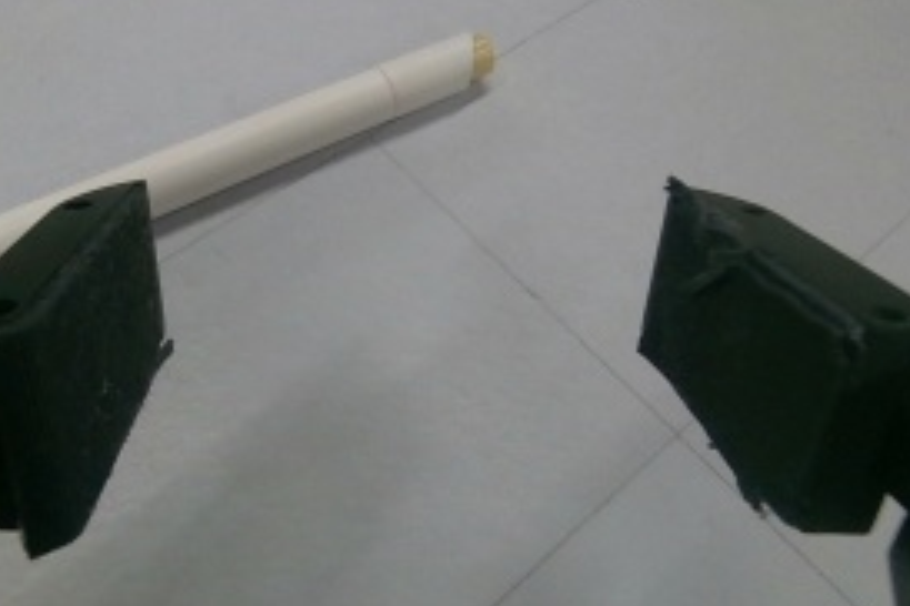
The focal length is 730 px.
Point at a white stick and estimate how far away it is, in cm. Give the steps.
Position in the image: (185, 164)
Edges: (159, 152), (182, 208)
Apparent size = √((182 − 159)² + (208 − 152)²) = 61 px
Physical size ≈ 1.3 cm
Distance = focal length × physical size ÷ apparent size = 730 × 1.3 ÷ 61 = 15.6 cm
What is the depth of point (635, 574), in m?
0.124
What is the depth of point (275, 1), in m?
0.192
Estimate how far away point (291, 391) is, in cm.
14.0
